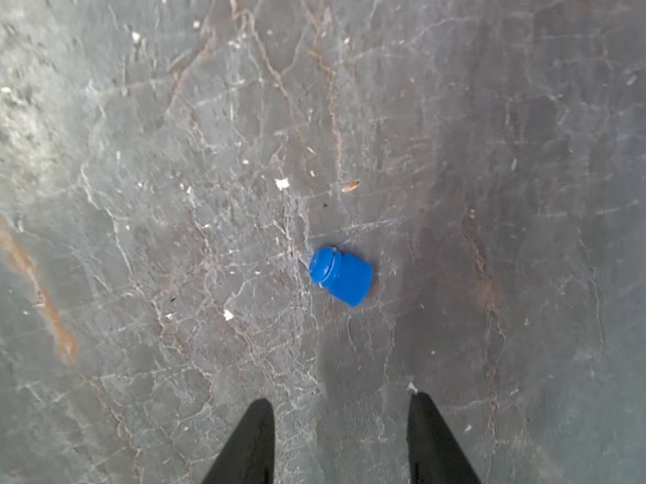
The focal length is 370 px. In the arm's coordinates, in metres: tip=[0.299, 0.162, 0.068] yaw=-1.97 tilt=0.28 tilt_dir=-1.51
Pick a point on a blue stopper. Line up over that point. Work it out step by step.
Blue stopper: pixel (341, 273)
Spot straight below the gripper: (300, 304)
Gap right in the image ≈ 0.015 m
Gap up in the image ≈ 0.013 m
Image right, in the arm's axes = (cos(yaw), sin(yaw)) = (cos(-1.97), sin(-1.97)) = (-0.389, -0.921)
Image up, in the arm's axes = (-sin(yaw), cos(yaw)) = (0.921, -0.389)
Move = gap right × image right + gap up × image up = 0.015 × (-0.389, -0.921) + 0.013 × (0.921, -0.389) = (0.006, -0.019) m
Goal = tip + move = (0.299, 0.162) + (0.006, -0.019) = (0.305, 0.143) m
Length of the move = √(0.006² + (-0.019)²) = 0.01992 m
Lined up before moving (within 0.02 m)? 0.01992 < 0.02, so yes
